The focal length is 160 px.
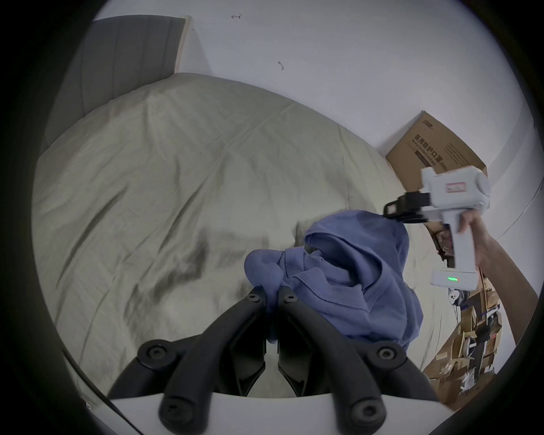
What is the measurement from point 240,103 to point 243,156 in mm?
311

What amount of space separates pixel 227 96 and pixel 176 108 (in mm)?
219

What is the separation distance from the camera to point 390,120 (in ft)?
2.39

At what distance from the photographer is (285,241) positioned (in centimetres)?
21.7

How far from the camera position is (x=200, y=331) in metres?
0.12

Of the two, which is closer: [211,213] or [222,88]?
[211,213]

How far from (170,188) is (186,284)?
0.429 feet

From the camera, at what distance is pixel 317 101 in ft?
2.43

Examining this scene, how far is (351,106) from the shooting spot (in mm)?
726

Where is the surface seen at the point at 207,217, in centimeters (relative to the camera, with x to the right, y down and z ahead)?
(-8.2, -0.1, 19.2)

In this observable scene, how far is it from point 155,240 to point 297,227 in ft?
0.63

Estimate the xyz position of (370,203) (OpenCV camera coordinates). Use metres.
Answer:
(0.265, -0.039, 0.380)

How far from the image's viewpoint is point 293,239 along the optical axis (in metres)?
0.22

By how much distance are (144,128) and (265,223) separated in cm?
32.2

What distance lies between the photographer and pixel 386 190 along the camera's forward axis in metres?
0.51

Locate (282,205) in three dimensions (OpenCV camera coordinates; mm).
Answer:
(16, -20, 251)

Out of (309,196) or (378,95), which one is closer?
(309,196)

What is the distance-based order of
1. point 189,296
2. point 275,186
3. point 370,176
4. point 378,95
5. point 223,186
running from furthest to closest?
point 378,95, point 370,176, point 275,186, point 223,186, point 189,296

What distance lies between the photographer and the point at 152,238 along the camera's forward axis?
150 mm

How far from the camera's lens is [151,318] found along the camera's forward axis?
10.8 centimetres

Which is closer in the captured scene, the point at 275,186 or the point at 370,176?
the point at 275,186

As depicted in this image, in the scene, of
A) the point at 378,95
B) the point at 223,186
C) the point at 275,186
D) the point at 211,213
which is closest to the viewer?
the point at 211,213

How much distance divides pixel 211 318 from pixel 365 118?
115.9 centimetres
